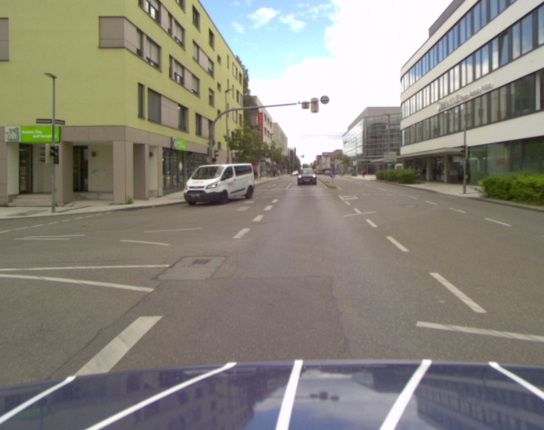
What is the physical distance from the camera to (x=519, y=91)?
78.5 ft

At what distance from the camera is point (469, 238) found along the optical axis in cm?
853

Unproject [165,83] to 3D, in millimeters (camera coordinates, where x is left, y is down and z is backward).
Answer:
(6749, -8551, -24216)

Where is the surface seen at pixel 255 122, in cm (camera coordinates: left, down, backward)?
(268, -1709, -6837)

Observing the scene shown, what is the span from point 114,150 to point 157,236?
10723 millimetres

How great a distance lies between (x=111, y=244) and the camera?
9556 millimetres

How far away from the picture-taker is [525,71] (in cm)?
2089

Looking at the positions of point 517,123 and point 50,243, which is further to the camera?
point 517,123

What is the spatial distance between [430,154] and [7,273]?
131 feet

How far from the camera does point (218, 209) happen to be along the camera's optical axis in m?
17.0

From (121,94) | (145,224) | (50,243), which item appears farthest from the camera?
(121,94)

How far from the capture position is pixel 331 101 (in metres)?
22.4

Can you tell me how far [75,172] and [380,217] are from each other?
63.4 ft

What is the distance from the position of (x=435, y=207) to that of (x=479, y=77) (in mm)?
18867

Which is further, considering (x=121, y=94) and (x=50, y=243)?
(x=121, y=94)

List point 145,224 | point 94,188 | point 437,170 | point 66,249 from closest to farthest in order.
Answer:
point 66,249, point 145,224, point 94,188, point 437,170

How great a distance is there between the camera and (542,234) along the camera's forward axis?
29.0 ft

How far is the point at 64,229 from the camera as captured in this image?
42.1ft

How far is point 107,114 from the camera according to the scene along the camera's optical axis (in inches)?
757

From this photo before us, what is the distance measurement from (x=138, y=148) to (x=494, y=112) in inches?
947

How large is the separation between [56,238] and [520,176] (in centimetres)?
1836

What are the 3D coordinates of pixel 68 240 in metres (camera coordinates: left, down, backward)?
(5.28, 0.61, -10.56)
